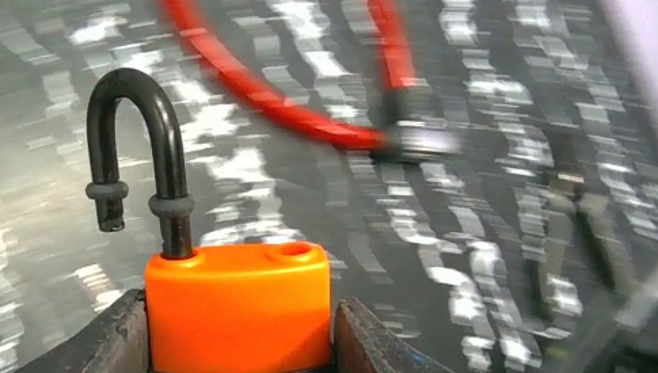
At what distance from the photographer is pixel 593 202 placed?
0.550 metres

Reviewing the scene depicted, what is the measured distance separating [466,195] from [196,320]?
36.1 cm

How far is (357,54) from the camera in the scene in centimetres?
42.4

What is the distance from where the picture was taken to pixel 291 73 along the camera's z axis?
0.385 meters

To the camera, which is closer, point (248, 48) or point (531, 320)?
point (248, 48)

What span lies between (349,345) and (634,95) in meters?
0.625

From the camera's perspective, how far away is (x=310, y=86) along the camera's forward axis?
392 mm

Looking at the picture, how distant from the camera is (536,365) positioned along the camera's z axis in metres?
0.467

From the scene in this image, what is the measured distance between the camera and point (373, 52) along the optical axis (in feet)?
1.425

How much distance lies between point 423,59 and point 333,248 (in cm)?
17.7

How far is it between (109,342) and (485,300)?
38.5 centimetres

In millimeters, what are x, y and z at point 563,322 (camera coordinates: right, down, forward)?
(190, 112, 498)

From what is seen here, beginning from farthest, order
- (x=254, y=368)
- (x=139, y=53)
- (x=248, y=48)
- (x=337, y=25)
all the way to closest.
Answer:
(x=337, y=25)
(x=248, y=48)
(x=139, y=53)
(x=254, y=368)

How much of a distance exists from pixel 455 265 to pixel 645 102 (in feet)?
1.161

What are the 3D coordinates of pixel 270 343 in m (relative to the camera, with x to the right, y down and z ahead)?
(-0.013, 0.034, 0.126)

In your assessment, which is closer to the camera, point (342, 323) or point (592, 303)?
point (342, 323)

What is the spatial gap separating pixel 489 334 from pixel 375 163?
15.6 cm

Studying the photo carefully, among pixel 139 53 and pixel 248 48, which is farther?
pixel 248 48

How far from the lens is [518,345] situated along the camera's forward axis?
1.509 feet

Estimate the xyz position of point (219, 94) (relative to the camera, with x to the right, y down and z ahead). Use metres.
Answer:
(-0.066, -0.054, 0.348)

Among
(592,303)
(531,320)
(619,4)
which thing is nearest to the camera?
(531,320)

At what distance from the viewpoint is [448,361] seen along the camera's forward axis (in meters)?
0.412

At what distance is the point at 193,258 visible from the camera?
12.9 centimetres
